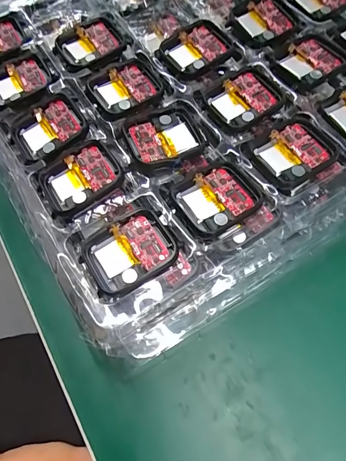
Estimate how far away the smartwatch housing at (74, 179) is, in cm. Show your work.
Edges: (46, 202), (115, 157)
Real size ≈ 4.7 cm
Size in pixels = √((115 − 46)² + (202 − 157)²) = 82 px
Focal length ≈ 350 px
Distance from the camera = focal length × real size ÷ size in pixels = 350 × 4.7 ÷ 82 = 20.1 cm
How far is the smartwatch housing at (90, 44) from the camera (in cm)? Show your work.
Edges: (66, 67), (120, 33)
Real size ≈ 4.5 cm
Size in pixels = √((120 − 66)² + (67 − 33)²) = 64 px
Distance from the camera = focal length × real size ÷ size in pixels = 350 × 4.5 ÷ 64 = 24.6 cm
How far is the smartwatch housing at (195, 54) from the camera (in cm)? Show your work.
Edges: (168, 70), (229, 36)
Real size ≈ 4.8 cm
Size in pixels = √((229 − 168)² + (70 − 36)²) = 70 px
Distance from the camera = focal length × real size ÷ size in pixels = 350 × 4.8 ÷ 70 = 24.0 cm
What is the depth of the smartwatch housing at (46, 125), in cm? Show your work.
Edges: (20, 156), (83, 117)
Real size ≈ 4.6 cm
Size in pixels = √((83 − 20)² + (156 − 117)²) = 74 px
Distance from the camera = focal length × real size ÷ size in pixels = 350 × 4.6 ÷ 74 = 21.8 cm
